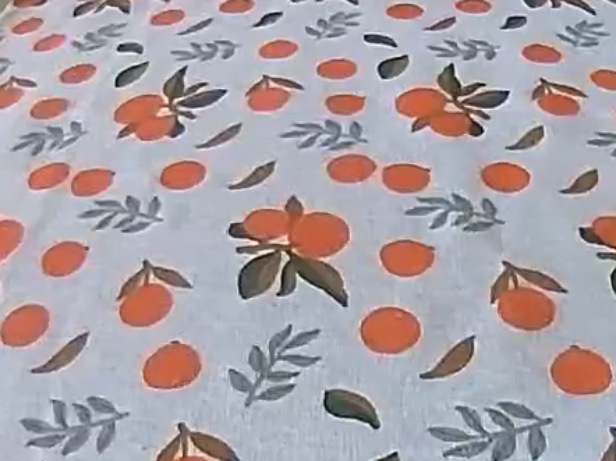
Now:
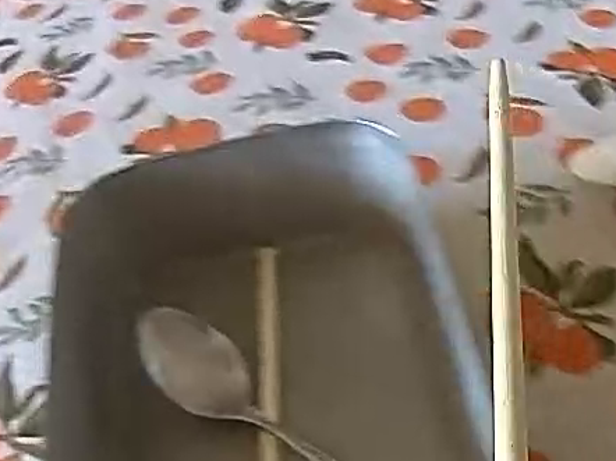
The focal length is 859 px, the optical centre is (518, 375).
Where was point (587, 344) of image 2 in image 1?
out of view
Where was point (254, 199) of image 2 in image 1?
out of view
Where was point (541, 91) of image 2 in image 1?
out of view
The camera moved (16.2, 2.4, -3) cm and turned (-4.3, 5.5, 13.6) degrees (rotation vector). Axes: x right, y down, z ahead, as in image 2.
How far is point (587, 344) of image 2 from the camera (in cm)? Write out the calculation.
In image 1: out of view, so can't triangulate
Estimated depth ~ 29.9 cm
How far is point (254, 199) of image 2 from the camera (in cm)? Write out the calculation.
In image 1: out of view, so can't triangulate
Estimated depth ~ 30.1 cm
